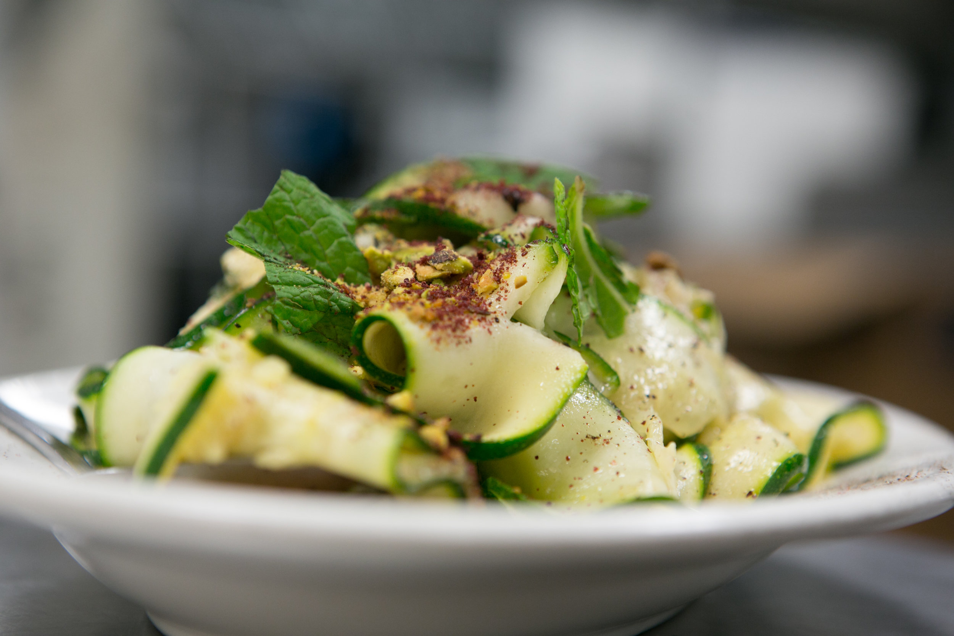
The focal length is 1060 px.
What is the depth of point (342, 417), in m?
0.182
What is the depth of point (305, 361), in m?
0.194
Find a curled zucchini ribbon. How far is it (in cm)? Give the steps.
Position in the image: (482, 357)
Endpoints: (369, 374), (575, 351)
Size in the image = √((575 - 369)² + (374 - 351)²) = 207 px
Actual size ≈ 4.3 cm
Distance from the camera = focal length × actual size / size in the image = 1060 × 4.3 / 207 = 22.0 cm
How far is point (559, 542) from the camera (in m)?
0.156
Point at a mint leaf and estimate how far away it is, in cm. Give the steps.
Position in the image: (569, 249)
Endpoints: (557, 179), (582, 341)
Size in the image = √((582 - 557)² + (341 - 179)²) = 164 px
Actual size ≈ 3.7 cm
Distance from the camera = focal length × actual size / size in the image = 1060 × 3.7 / 164 = 23.9 cm
